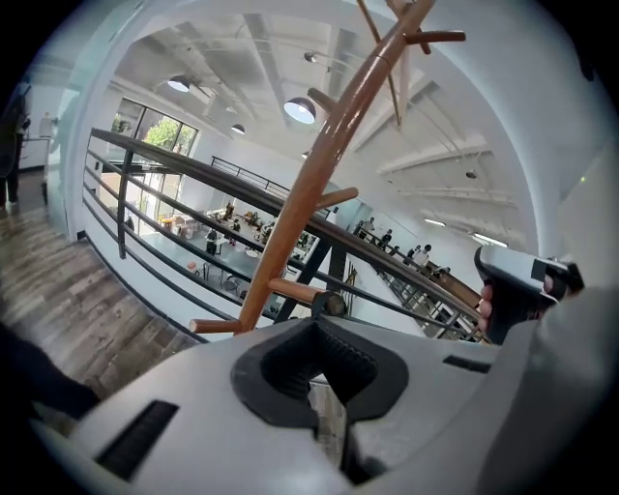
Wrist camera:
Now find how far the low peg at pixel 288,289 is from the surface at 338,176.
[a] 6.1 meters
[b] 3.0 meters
a
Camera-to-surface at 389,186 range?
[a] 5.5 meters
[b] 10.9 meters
a
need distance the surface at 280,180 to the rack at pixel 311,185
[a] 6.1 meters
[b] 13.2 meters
a
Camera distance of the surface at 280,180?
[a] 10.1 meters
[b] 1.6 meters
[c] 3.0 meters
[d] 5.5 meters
d
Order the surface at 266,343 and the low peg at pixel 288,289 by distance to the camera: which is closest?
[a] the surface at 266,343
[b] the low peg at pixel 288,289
a
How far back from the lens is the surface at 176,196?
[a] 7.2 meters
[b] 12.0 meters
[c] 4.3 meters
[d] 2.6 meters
c
